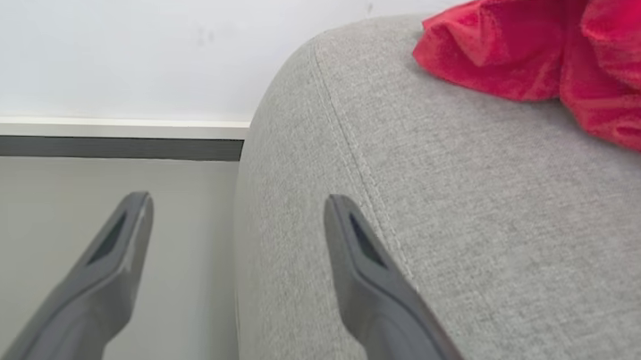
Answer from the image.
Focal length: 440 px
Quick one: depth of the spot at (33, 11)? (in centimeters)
46.5 cm
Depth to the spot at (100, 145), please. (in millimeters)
604 mm
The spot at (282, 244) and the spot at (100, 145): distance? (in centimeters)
49.5 cm
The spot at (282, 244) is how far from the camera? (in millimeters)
224 mm
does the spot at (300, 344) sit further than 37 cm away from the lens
no
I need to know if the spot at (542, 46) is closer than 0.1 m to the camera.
no
